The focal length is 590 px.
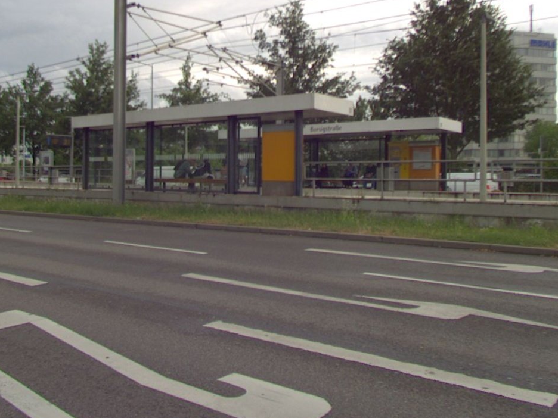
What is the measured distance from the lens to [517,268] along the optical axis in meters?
8.91

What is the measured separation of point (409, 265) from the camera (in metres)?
9.10

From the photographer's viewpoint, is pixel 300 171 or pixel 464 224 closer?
pixel 464 224

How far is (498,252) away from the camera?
10485mm

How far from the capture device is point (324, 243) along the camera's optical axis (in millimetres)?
11708

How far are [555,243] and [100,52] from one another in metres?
54.7

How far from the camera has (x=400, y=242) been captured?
11.7 meters

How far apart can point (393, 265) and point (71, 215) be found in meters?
12.1

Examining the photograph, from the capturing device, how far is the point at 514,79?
3907cm

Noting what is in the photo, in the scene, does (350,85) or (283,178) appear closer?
(283,178)

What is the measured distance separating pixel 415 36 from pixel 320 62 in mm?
7269

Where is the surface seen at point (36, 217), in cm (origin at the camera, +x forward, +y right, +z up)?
(1897, -801, -28)

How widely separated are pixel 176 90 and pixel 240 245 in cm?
4276

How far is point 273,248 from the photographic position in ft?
36.4

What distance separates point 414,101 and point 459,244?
26.6 m

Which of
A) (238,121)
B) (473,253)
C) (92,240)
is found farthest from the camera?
(238,121)

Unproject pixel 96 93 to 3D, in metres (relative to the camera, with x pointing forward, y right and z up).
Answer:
(54.42, -17.27, 10.63)

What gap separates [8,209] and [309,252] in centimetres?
1467

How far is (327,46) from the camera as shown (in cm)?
4261

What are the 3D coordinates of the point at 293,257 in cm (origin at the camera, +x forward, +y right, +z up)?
(1001, 21, -78)

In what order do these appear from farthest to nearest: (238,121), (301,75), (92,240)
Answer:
1. (301,75)
2. (238,121)
3. (92,240)

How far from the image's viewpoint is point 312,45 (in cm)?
4345

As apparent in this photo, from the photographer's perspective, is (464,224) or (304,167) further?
(304,167)
